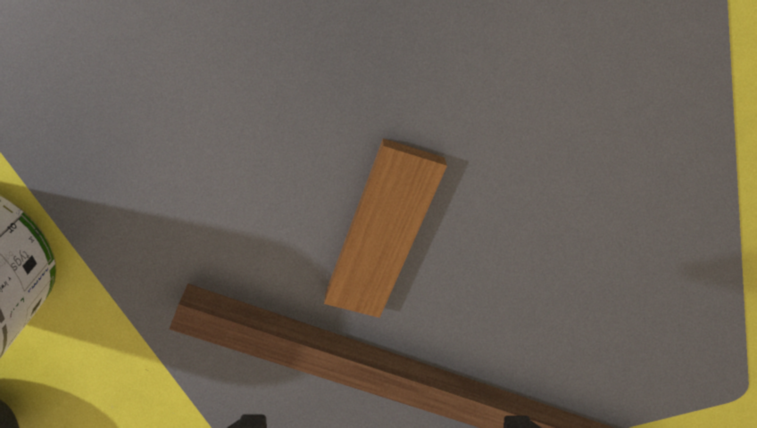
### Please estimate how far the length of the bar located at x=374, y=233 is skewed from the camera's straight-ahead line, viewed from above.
approx. 21 deg

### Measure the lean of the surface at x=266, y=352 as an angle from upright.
approx. 90 deg

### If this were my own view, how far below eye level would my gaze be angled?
approx. 60 deg

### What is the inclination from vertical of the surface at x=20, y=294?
approx. 0 deg

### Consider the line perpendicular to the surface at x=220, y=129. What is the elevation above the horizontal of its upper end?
approx. 90 deg

